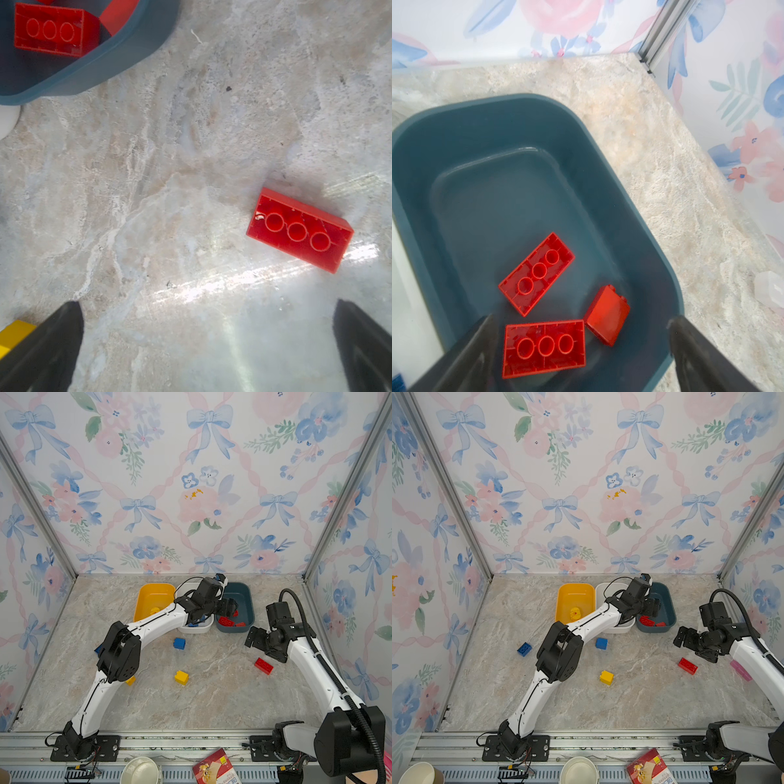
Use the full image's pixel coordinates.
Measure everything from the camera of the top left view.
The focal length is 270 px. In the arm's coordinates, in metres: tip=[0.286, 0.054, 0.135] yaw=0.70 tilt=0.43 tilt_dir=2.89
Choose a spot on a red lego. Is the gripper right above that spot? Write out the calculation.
Red lego: at (299, 229)
Spot straight below the gripper: (246, 212)
Offset right in the picture ≈ 0.039 m
Offset up in the picture ≈ -0.004 m
Picture right, in the arm's axes = (cos(yaw), sin(yaw)) = (cos(0.70), sin(0.70)) = (0.765, 0.644)
Picture up, in the arm's axes = (-sin(yaw), cos(yaw)) = (-0.644, 0.765)
Move = offset right × picture right + offset up × picture up = 0.039 × (0.765, 0.644) + (-0.004) × (-0.644, 0.765) = (0.032, 0.022) m
Goal = tip + move = (0.286, 0.054) + (0.032, 0.022) = (0.318, 0.076) m
Length of the move = √(0.032² + 0.022²) = 0.039 m
Lined up (within 0.02 m)? 0.039 ≥ 0.02, so no
